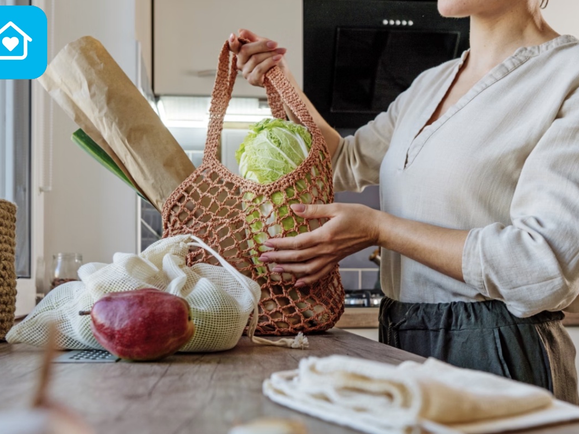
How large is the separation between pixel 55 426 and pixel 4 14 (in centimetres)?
124

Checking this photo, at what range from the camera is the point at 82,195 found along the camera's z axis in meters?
1.75

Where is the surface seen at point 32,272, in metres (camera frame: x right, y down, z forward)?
(-0.62, 0.13, 1.56)

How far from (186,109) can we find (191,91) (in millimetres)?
168

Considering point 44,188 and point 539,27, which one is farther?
point 44,188

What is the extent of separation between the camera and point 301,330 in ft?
2.55

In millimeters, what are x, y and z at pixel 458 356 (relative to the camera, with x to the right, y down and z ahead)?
(225, 186, 857)

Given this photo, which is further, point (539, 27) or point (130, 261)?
point (539, 27)

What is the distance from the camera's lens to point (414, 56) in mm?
2216

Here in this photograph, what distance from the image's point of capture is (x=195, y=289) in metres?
0.65

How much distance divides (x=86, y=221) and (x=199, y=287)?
1.18 m

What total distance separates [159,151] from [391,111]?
512 millimetres

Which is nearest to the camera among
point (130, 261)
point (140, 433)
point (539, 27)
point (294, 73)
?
point (140, 433)

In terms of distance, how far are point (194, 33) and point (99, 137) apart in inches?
55.7

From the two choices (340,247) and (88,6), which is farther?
(88,6)

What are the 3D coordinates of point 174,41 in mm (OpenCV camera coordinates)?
(-385, -585, 2171)

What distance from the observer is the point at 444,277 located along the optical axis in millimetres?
870

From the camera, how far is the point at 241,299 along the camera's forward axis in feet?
2.19

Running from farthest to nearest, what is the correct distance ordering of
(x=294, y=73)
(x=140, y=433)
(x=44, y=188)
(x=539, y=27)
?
(x=294, y=73), (x=44, y=188), (x=539, y=27), (x=140, y=433)

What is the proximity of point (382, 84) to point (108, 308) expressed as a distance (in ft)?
5.92

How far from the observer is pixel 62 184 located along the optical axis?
1745 mm

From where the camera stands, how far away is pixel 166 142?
2.73ft

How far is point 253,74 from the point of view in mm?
920
